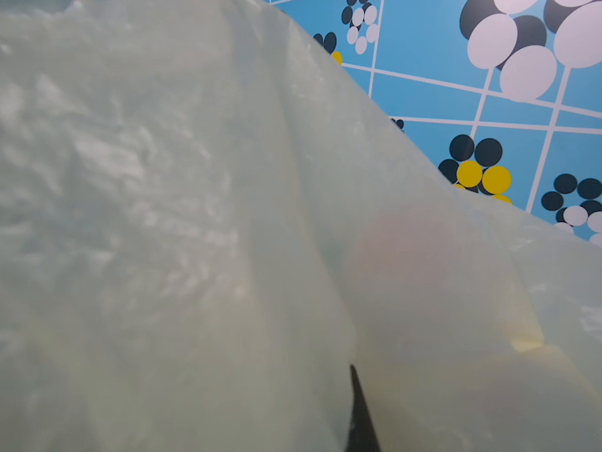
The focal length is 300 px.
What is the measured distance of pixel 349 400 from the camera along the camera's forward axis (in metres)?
0.074

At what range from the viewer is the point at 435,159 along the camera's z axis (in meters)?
0.398

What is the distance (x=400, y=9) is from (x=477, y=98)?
0.569ft

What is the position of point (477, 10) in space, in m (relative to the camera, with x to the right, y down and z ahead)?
(0.213, -0.245, 0.326)

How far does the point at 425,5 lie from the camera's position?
1.227ft

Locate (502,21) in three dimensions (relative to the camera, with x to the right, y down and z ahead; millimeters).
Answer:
(233, -222, 307)

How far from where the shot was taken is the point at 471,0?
329 millimetres

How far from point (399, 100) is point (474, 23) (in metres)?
0.125

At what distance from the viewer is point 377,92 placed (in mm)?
454

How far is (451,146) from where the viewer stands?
378 millimetres

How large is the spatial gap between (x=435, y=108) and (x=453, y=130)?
0.130ft

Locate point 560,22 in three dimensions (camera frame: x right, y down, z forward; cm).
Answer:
(26.8, -19.8, 26.8)

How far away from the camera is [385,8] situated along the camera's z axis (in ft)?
1.375

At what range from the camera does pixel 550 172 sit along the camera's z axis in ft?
0.970

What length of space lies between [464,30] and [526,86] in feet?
0.342

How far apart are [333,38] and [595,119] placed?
398 mm

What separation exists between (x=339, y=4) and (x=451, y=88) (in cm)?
25.3

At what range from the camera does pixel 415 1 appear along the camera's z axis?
15.06 inches
